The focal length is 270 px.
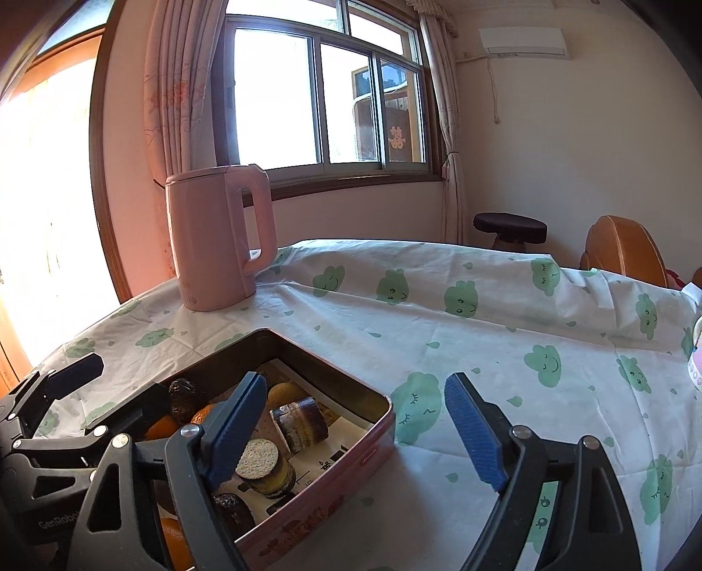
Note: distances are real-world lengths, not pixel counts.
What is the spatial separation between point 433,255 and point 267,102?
50.15 inches

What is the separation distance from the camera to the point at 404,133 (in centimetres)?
180.9

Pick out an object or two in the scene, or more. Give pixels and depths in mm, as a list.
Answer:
- pink tin (324,487): 111 mm

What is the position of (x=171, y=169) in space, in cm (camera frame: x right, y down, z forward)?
(-64.4, -47.1, 70.4)

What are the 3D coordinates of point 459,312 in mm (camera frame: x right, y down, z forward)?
(131, 12, 318)

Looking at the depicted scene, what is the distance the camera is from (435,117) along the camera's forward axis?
1797 mm

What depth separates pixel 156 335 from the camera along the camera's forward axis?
31.8 cm

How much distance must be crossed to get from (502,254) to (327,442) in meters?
0.318

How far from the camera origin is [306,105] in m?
1.182

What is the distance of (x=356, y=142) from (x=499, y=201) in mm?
1379

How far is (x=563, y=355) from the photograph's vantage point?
223mm

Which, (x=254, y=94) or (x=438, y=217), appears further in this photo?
(x=438, y=217)

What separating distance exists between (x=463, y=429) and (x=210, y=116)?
124.7cm

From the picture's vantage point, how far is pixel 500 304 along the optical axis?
29.4 centimetres

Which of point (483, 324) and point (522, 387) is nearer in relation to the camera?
point (522, 387)

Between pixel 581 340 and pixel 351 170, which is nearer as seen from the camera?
pixel 581 340

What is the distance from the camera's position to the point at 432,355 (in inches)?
9.94

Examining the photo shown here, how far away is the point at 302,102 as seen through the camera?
1.156 metres
